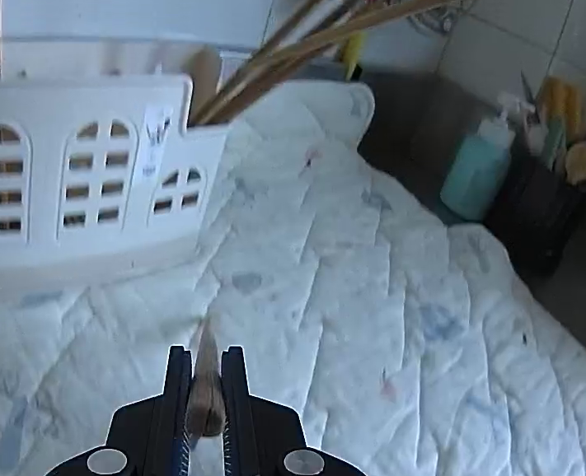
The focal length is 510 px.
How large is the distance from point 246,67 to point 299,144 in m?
0.255

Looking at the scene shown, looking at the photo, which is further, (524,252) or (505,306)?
(524,252)

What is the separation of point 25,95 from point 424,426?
0.296 m

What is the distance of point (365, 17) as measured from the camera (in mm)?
273

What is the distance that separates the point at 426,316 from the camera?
396 millimetres

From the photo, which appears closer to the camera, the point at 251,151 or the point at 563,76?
the point at 251,151

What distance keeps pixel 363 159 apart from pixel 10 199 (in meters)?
0.496

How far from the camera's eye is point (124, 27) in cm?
39.8

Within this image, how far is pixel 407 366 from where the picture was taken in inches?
13.42

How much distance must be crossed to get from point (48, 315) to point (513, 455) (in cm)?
31.3

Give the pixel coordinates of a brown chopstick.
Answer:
[205, 402]

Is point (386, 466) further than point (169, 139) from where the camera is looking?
No

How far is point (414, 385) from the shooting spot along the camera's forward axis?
1.077 ft

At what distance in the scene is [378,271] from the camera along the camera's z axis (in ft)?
1.412

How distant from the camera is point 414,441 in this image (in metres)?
0.287

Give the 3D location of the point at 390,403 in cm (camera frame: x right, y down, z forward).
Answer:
(6.4, 10.4, 30.8)

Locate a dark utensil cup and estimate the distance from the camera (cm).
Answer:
(535, 204), 55.0 cm

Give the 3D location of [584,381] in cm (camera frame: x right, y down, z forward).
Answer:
(26.7, 12.6, 39.0)

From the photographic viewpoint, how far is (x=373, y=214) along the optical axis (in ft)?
1.686

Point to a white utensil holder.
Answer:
[57,171]

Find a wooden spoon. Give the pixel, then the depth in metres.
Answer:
[271,64], 0.302 metres

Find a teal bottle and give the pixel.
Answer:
(477,163)
